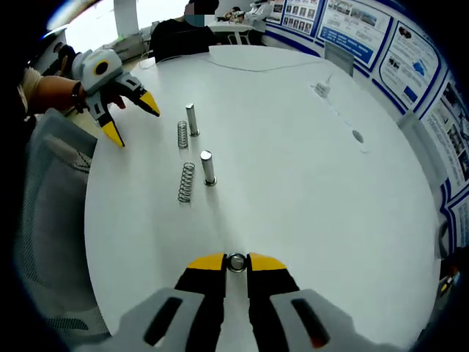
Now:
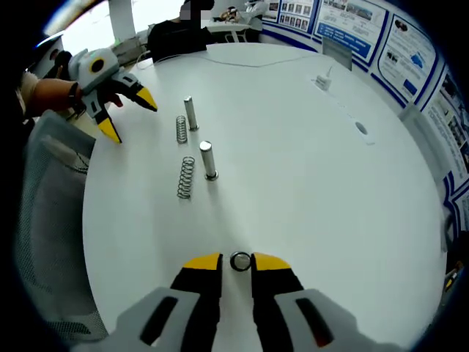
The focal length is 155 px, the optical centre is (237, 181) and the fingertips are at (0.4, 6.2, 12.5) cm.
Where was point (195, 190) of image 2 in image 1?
[195, 195]
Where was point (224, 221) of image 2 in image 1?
[222, 225]
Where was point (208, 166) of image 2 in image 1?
[207, 173]
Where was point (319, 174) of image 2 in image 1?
[313, 182]
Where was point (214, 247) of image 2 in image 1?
[212, 249]
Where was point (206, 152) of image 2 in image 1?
[206, 161]
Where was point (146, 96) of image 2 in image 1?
[149, 101]
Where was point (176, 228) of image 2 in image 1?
[176, 230]
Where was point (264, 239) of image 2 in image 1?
[259, 241]
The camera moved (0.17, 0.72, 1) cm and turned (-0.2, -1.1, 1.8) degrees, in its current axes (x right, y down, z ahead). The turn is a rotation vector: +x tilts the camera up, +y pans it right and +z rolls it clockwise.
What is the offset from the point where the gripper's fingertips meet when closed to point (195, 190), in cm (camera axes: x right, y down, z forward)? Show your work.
In image 1: (195, 195)
Lens distortion: small
Corrected for the turn = (195, 195) rotated by (0.2, 1.1, -1.8) degrees = (199, 196)
Parallax in y = 196 − 190 = 6 px, too small to triangulate
Depth by eye ≈ 18.0 cm
Right of the camera = (x − centre x) × depth / focal length = (195 − 237) × 18.0 / 155 = -4.9 cm
Down from the camera = (y − centre y) × depth / focal length = (190 − 181) × 18.0 / 155 = 1.0 cm
From the fingertips = (right, down, depth) − fingertips = (-4.9, 1.0, 18.0) − (0.4, 6.2, 12.5) = (-5.3, -5.2, 5.5) cm
Between the fingers? no
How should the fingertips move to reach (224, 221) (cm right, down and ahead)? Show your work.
In image 1: (222, 225)
Lens distortion: small
Corrected for the turn = (222, 225) rotated by (0.2, 1.1, -1.8) degrees = (226, 225)
Parallax in y = 225 − 221 = 4 px, too small to triangulate
Depth by eye ≈ 16.5 cm
Right of the camera = (x − centre x) × depth / focal length = (224 − 237) × 16.5 / 155 = -1.4 cm
Down from the camera = (y − centre y) × depth / focal length = (221 − 181) × 16.5 / 155 = 4.3 cm
From the fingertips = (right, down, depth) − fingertips = (-1.4, 4.3, 16.5) − (0.4, 6.2, 12.5) = (-1.8, -1.9, 4.0) cm
Between the fingers? no
